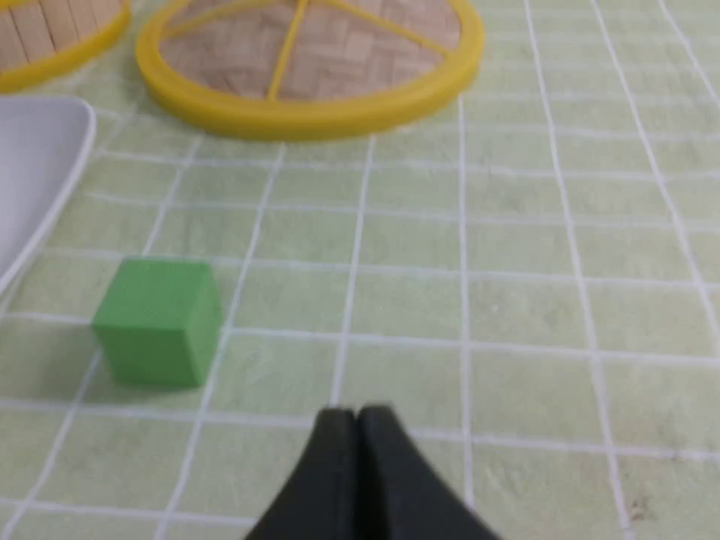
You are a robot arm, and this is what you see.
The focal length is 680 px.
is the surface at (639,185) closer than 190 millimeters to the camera No.
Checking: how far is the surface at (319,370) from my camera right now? 256 millimeters.
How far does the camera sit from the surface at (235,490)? Its depth is about 220 millimeters.
